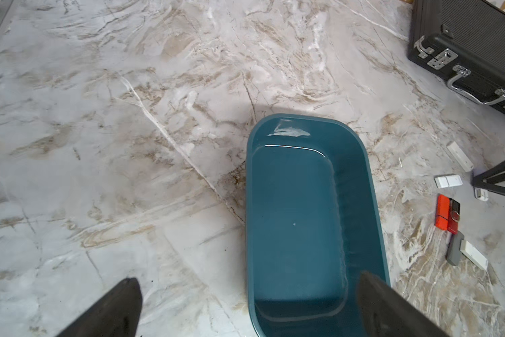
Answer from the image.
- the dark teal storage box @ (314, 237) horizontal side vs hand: right
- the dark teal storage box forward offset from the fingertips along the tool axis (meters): 0.169
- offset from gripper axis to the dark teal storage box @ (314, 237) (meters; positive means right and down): 0.089, 0.146
